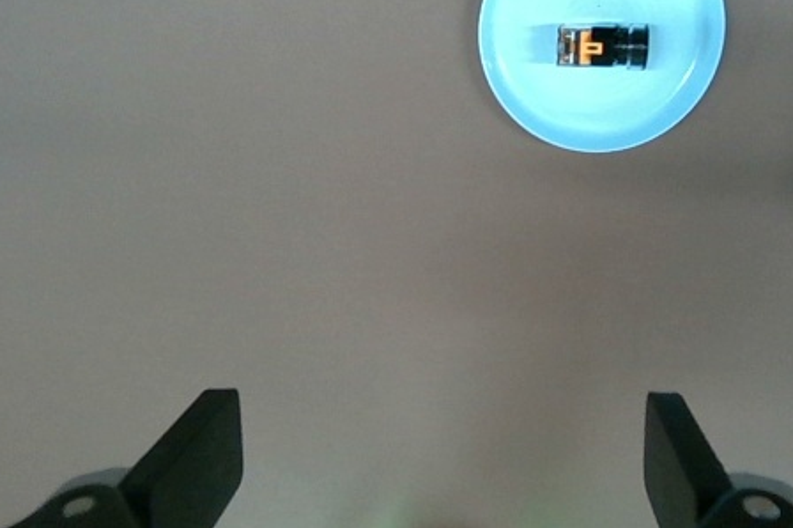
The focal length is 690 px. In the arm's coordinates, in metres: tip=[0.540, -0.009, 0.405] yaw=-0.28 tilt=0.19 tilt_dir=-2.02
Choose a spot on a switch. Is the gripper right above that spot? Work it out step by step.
Switch: pixel (602, 48)
Spot straight below the gripper: (489, 111)
Error right in the picture ≈ 0.085 m
Error up in the picture ≈ 0.054 m
Picture right, in the arm's axes = (cos(yaw), sin(yaw)) = (cos(-0.28), sin(-0.28)) = (0.961, -0.276)
Picture up, in the arm's axes = (-sin(yaw), cos(yaw)) = (0.276, 0.961)
Move = error right · picture right + error up · picture up = 0.085 · (0.961, -0.276) + 0.054 · (0.276, 0.961) = (0.097, 0.028) m
Target = tip + move = (0.540, -0.009) + (0.097, 0.028) = (0.637, 0.019) m
Length of the move = √(0.097² + 0.028²) = 0.101 m
Lined up (within 0.02 m)? 0.101 ≥ 0.02, so no
